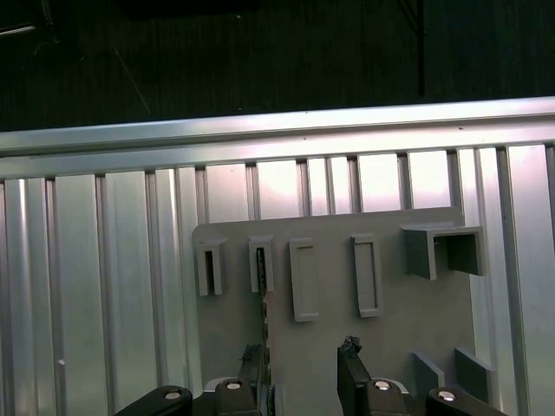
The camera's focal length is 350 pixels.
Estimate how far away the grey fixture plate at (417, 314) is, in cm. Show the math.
Actual size: about 20.6 cm
Edge pixels: (199, 324), (470, 305)
Apparent size = sqrt((470 - 199)^2 + (324 - 305)^2) = 272 px
Distance = focal length * actual size / apparent size = 350 * 20.6 / 272 = 26.5 cm
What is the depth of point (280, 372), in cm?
25.7
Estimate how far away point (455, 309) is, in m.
0.259
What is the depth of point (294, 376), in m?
0.257
